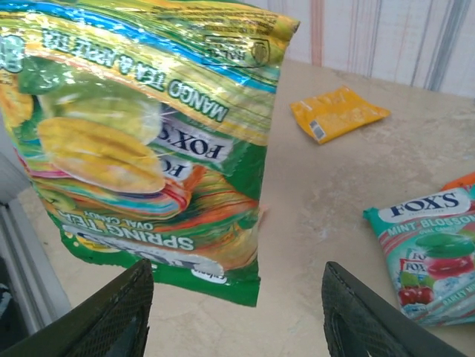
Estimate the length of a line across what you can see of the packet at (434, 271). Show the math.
Real span ≈ 14.1 cm
Edges: (418, 198), (447, 324)
Span in the image = √((447 - 418)² + (324 - 198)²) = 129 px
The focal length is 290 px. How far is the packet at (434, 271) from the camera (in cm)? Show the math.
Distance = focal length × real span / span in the image = 290 × 14.1 / 129 = 31.7 cm
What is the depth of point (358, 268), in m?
0.356
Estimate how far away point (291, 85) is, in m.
0.688
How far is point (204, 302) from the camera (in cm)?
36.6
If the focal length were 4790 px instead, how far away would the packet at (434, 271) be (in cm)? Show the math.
Distance = focal length × real span / span in the image = 4790 × 14.1 / 129 = 523.6 cm
